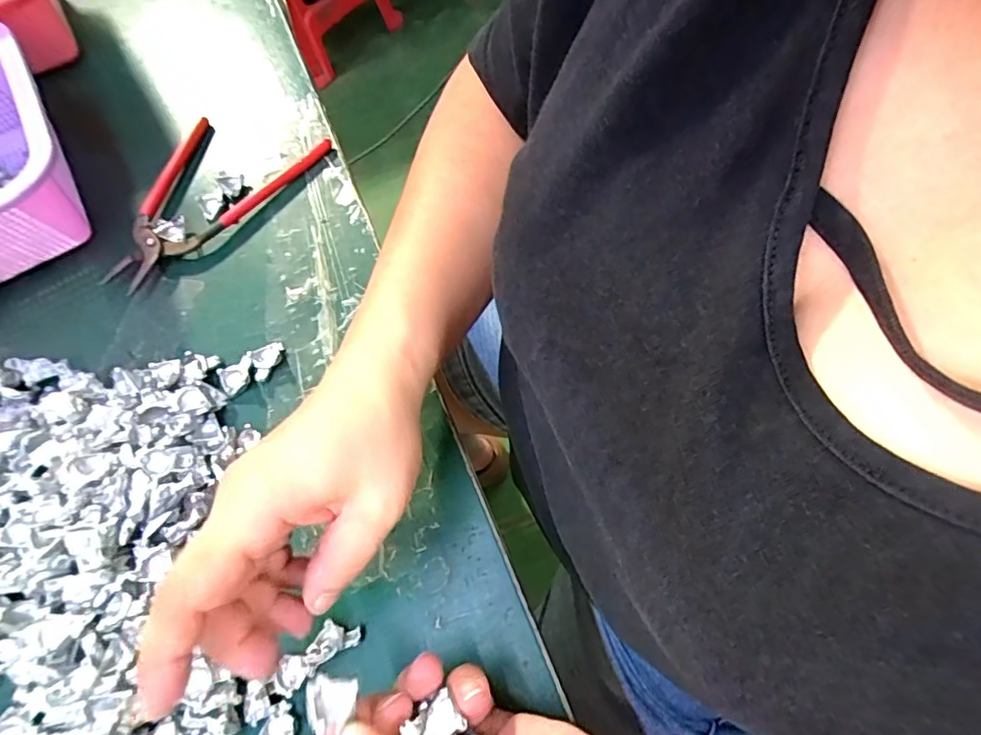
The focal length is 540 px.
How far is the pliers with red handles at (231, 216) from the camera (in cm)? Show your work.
Opposite edges: (128, 291), (332, 140)
True size: about 17.7 cm
Size in pixels = sqrt((332 - 128)^2 + (291 - 140)^2) = 254 px
Distance from the camera = focal length * true size / size in pixels = 540 * 17.7 / 254 = 37.6 cm
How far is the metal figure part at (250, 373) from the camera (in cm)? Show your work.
Opposite edges: (218, 385), (285, 351)
True size: about 4.4 cm
Size in pixels = sqrt((285 - 218)^2 + (385 - 351)^2) = 75 px
Distance from the camera = focal length * true size / size in pixels = 540 * 4.4 / 75 = 31.7 cm
